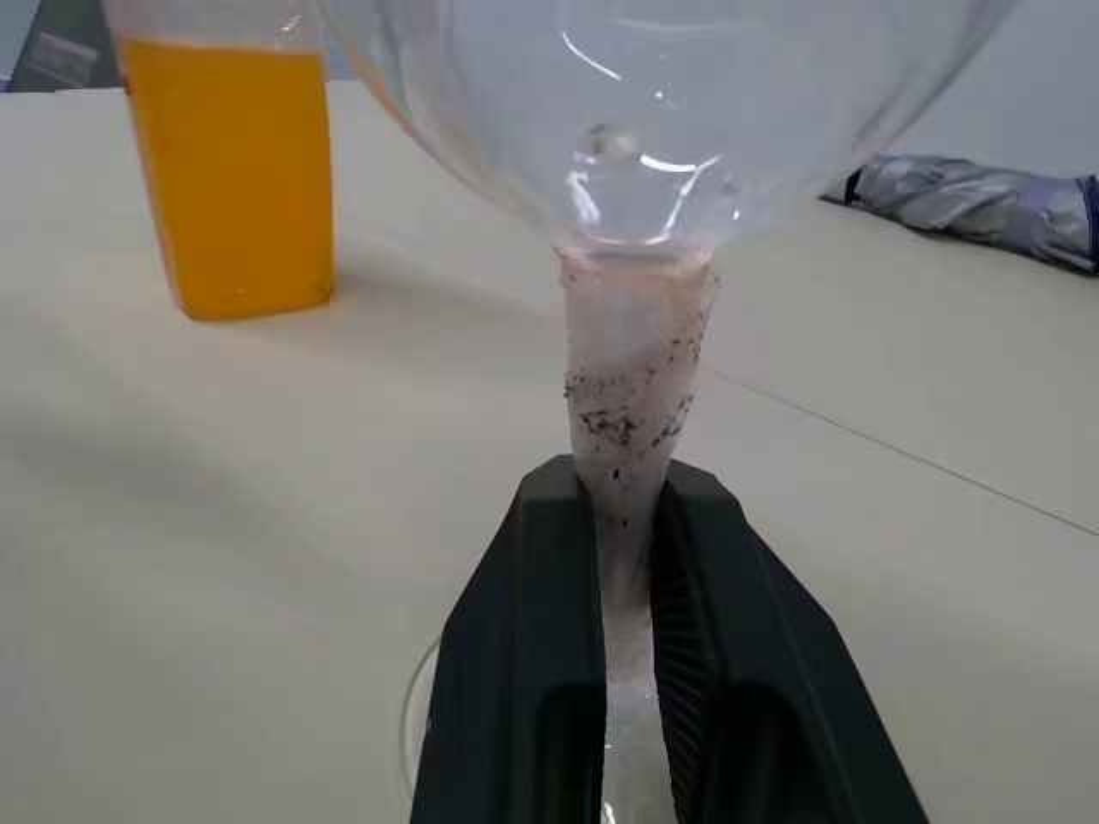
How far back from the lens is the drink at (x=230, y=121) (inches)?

7.9 in or so.

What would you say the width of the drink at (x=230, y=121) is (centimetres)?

It's about 5.5 cm across.

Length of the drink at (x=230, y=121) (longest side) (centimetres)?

Probably 8.1 cm.

